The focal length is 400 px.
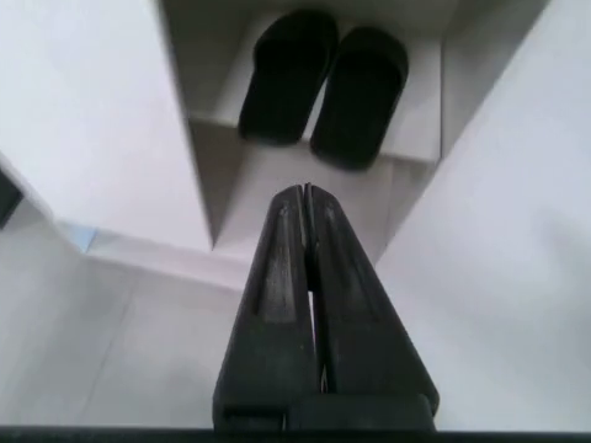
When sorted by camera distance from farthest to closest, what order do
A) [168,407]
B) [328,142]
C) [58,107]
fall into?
[168,407]
[328,142]
[58,107]

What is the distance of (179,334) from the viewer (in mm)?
702

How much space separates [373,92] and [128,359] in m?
0.582

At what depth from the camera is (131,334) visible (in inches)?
27.58

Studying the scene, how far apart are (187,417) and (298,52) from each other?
571 mm

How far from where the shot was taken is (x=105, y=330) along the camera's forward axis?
0.702 metres

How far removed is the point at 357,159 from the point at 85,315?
0.582 meters

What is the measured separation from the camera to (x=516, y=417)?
65.4cm

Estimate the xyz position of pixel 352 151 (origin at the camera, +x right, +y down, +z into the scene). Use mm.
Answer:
(61, -75, 437)

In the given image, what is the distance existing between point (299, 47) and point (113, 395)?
609mm

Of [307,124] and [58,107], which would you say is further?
[307,124]

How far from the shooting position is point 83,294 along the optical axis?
2.372ft

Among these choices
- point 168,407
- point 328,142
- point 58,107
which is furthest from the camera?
point 168,407

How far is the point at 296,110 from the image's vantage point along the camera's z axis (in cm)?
46.7

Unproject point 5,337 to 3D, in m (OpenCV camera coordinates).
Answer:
(-0.521, 0.209, 0.690)

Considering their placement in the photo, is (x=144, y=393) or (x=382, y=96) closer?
(x=382, y=96)

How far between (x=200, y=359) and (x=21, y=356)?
316 millimetres

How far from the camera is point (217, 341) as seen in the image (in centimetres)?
69.8

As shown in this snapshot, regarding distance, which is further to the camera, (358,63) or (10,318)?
(10,318)

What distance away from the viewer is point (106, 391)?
2.137 ft

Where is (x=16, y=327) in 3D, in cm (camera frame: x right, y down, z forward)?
(-50.7, 19.4, 70.0)

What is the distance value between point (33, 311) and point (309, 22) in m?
0.686

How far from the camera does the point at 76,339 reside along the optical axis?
69.3 cm
